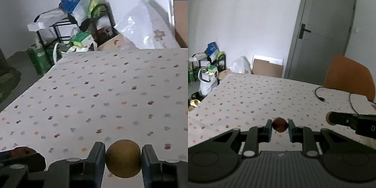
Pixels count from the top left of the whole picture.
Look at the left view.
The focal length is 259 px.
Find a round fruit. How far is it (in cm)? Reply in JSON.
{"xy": [123, 162], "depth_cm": 12.5}
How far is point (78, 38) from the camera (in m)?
1.699
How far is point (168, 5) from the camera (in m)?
1.661
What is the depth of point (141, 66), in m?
0.415
